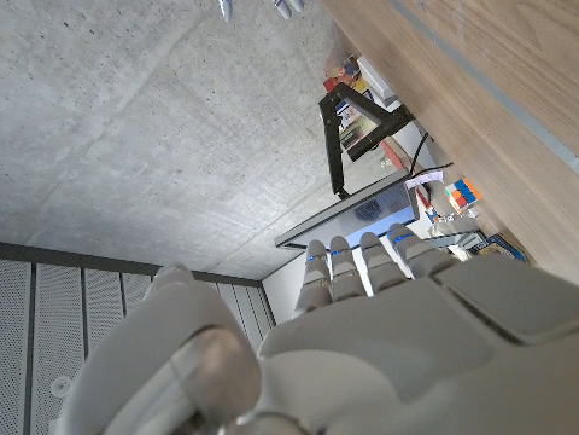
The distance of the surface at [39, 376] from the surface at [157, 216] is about 75.4 cm.
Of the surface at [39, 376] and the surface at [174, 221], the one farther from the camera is the surface at [174, 221].
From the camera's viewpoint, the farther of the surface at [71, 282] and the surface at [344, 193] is the surface at [71, 282].
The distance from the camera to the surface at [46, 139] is 91.7 cm.
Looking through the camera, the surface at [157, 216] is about 141.2 cm away.
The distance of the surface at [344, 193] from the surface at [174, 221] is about 99.8 cm.
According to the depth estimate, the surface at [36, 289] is 115.2 cm from the camera.
